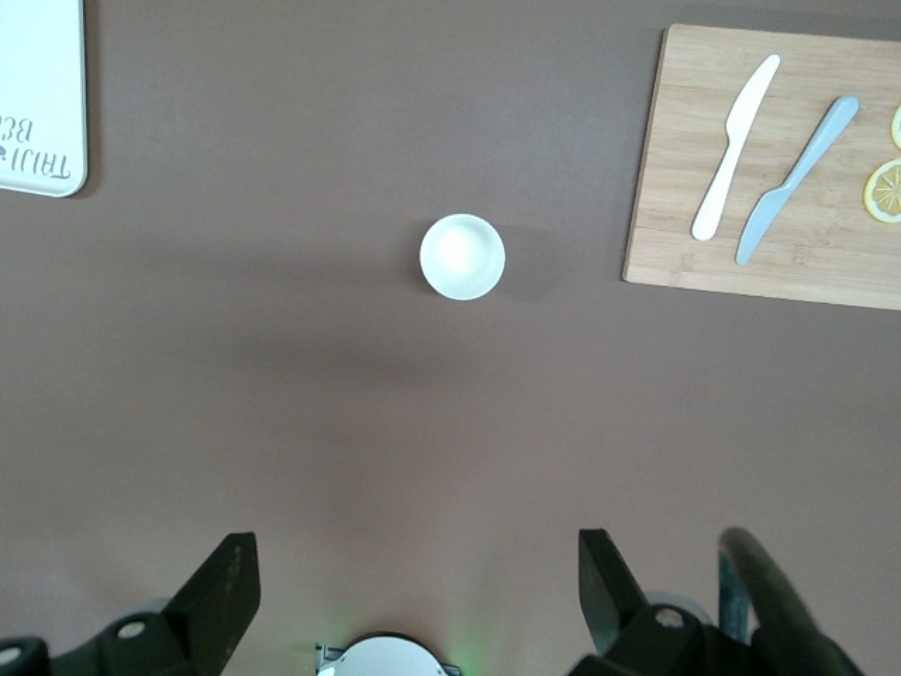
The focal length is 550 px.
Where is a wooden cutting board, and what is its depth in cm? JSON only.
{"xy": [824, 252], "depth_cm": 53.6}
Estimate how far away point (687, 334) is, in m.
0.574
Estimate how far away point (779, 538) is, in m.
0.628
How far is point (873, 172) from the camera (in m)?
0.515
